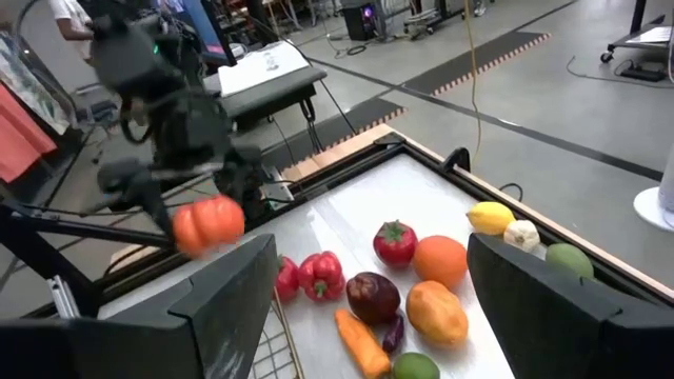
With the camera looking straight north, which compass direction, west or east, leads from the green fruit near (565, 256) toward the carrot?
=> West.
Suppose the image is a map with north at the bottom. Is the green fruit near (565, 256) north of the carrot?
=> No.
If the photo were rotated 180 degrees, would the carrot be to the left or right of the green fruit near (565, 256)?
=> Right.
